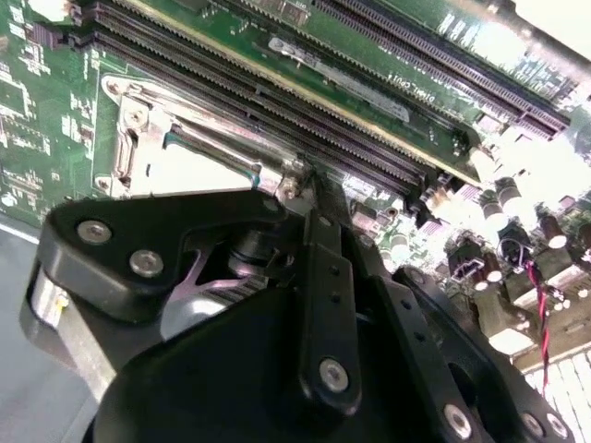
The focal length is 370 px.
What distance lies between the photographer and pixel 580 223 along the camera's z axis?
0.149 meters

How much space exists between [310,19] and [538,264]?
141mm

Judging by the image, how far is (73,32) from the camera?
0.120m

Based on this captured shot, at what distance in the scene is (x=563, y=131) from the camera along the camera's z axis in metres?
0.116

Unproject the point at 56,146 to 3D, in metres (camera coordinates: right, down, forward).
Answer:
(-0.113, -0.035, 0.173)

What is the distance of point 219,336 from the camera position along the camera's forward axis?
0.070m

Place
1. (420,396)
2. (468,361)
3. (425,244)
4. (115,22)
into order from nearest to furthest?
(420,396) < (468,361) < (115,22) < (425,244)

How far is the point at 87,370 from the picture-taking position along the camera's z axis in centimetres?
7.0

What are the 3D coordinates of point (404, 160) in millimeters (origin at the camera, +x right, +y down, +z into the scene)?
(42, -22, 139)

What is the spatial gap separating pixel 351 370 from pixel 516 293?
0.439ft

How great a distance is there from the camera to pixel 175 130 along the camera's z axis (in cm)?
14.8

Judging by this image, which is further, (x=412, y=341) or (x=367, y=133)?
(x=367, y=133)

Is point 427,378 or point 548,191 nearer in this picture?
point 427,378

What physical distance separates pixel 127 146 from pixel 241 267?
85 mm

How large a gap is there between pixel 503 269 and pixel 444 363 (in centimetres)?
11.2

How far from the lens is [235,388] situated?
0.062m

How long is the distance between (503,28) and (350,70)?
1.83 inches

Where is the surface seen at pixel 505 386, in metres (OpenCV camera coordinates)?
(0.051, 0.041, 0.087)

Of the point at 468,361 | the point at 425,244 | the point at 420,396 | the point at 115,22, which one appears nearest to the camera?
the point at 420,396

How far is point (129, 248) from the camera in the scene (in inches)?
2.94

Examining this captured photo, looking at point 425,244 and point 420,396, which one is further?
point 425,244

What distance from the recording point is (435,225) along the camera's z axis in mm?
140

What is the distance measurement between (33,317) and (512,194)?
157 mm
